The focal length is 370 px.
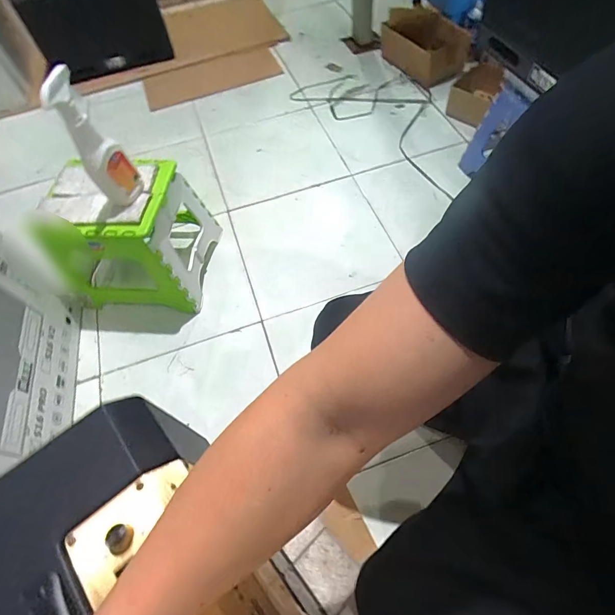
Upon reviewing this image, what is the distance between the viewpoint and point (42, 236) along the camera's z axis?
80.7 cm

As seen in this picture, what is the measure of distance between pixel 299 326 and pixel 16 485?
0.64 m

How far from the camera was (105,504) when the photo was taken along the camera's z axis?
351 mm

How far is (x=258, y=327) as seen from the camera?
0.92 m

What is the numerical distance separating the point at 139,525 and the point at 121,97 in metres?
1.47

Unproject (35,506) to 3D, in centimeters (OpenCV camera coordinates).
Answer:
(-26.6, 19.5, 37.0)

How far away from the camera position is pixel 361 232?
42.01 inches

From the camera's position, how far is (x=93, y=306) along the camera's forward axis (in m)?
0.98

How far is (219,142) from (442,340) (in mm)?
1226

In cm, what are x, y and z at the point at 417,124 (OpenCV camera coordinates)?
(38.7, -64.3, 131.5)

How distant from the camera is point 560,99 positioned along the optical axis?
20.3 cm

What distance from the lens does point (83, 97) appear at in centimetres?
135.6

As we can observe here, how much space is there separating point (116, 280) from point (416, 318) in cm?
98.8

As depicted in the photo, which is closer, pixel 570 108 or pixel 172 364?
pixel 570 108

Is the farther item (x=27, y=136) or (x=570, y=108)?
(x=27, y=136)

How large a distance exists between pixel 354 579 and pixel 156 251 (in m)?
0.69

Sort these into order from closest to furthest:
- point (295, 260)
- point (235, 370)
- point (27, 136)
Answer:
point (235, 370) → point (295, 260) → point (27, 136)

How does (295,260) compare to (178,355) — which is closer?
(178,355)

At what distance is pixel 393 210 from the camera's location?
3.674 ft

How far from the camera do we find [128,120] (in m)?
1.37

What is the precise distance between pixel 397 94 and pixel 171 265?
1096mm

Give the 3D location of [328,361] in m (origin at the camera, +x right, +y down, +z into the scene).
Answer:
(0.013, 0.033, 0.232)

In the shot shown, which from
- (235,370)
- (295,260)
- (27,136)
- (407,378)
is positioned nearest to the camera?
(407,378)
